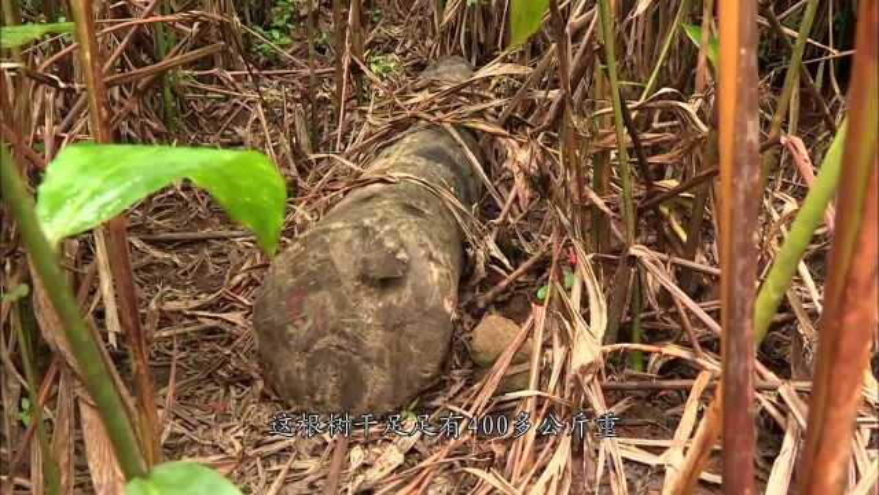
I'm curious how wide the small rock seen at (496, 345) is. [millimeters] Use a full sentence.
The width of the small rock seen at (496, 345) is 155 mm.
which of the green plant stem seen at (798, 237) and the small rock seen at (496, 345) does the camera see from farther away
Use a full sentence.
Measured from the camera, the farther of the green plant stem seen at (798, 237) and the small rock seen at (496, 345) is the small rock.
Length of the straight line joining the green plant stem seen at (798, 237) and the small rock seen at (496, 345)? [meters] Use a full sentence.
A straight line from the green plant stem seen at (798, 237) to the small rock seen at (496, 345) would be 1.872 m long.
